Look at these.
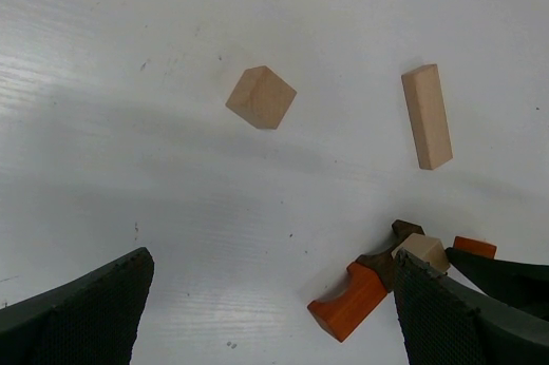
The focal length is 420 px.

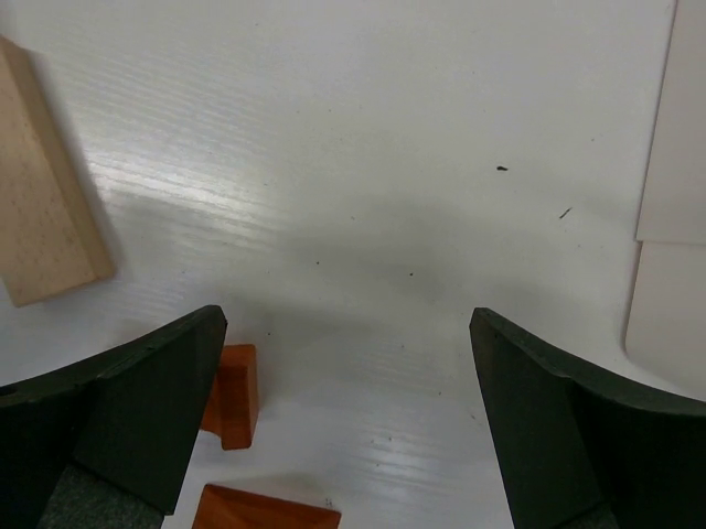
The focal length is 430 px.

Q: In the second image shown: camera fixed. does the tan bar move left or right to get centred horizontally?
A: Right
